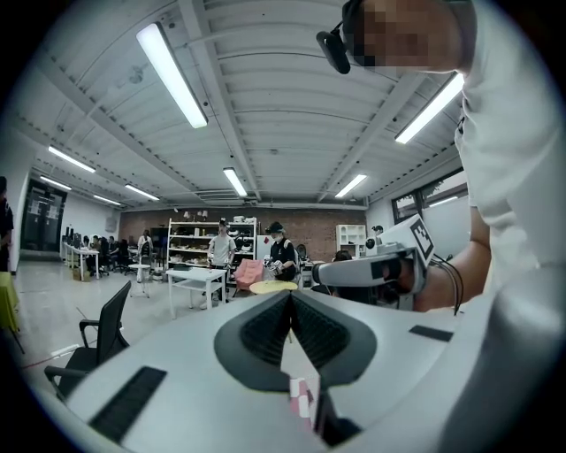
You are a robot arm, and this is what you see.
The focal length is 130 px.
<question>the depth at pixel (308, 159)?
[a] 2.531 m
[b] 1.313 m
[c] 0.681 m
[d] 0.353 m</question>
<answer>a</answer>
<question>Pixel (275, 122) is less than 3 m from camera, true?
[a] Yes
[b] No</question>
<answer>a</answer>
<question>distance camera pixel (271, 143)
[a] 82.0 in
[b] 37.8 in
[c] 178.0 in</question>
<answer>a</answer>
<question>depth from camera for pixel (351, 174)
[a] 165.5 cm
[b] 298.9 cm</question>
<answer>b</answer>
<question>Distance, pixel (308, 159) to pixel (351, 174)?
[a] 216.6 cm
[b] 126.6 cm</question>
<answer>b</answer>
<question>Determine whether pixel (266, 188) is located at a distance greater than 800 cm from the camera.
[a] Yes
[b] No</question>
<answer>b</answer>
